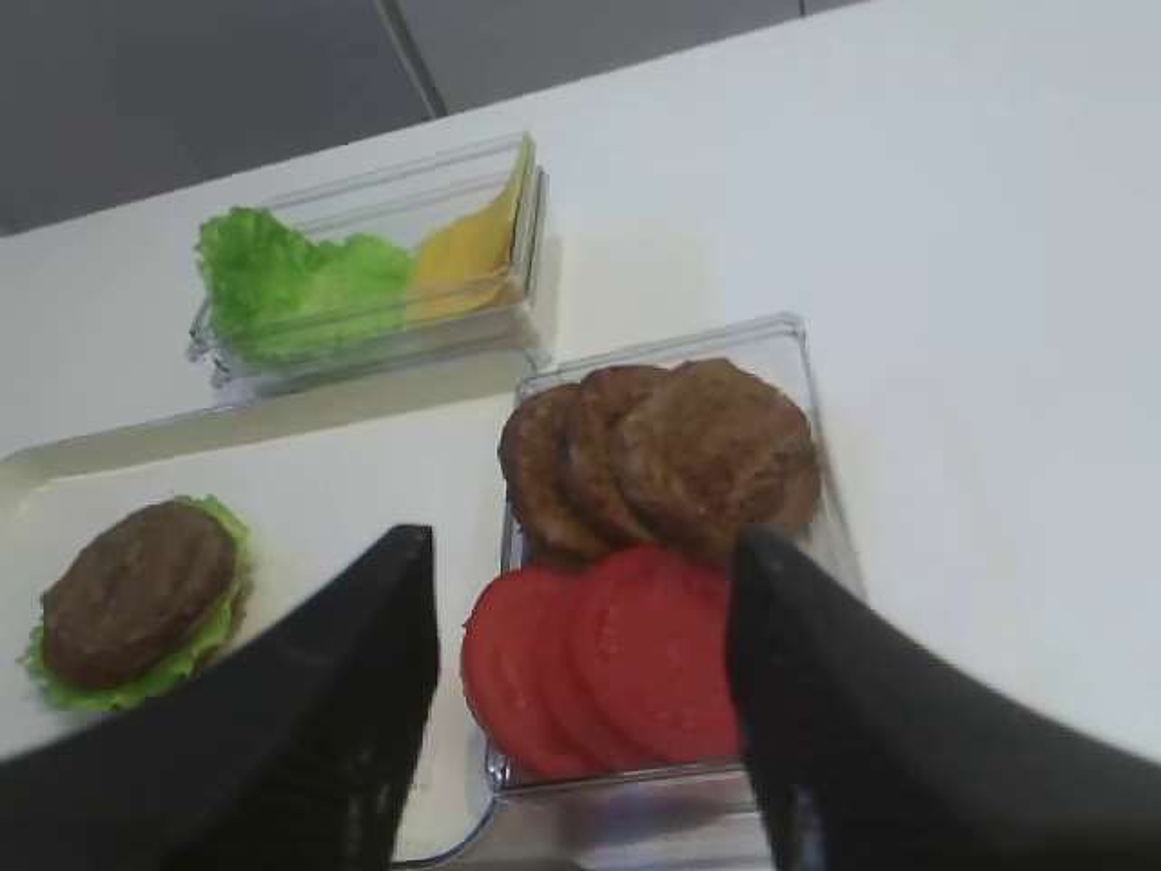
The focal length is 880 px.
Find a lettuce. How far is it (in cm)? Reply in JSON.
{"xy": [292, 294], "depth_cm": 54.4}
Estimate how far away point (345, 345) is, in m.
0.50
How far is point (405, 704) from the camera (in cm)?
10.5
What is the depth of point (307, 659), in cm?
8.1
